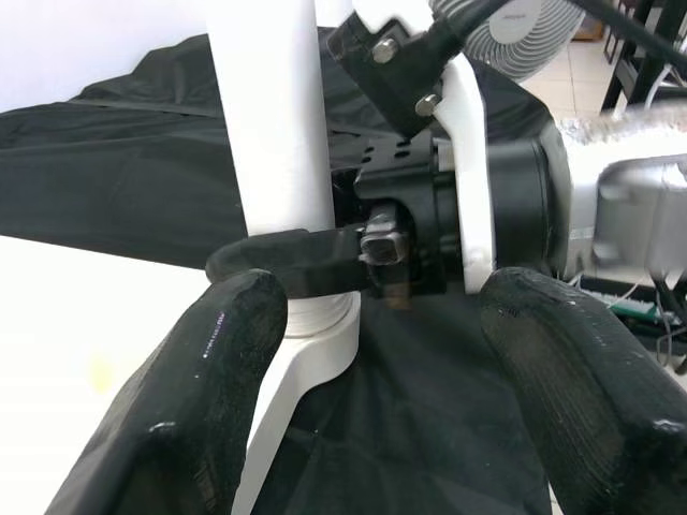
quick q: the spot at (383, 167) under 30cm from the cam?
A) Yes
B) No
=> A)
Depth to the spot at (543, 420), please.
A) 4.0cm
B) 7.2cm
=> B)
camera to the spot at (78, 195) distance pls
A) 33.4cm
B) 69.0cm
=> A)
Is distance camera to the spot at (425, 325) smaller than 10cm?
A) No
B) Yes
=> A)
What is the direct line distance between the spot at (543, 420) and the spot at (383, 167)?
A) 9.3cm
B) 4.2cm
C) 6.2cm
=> A)
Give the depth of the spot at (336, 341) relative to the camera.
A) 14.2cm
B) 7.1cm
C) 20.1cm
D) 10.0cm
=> C)
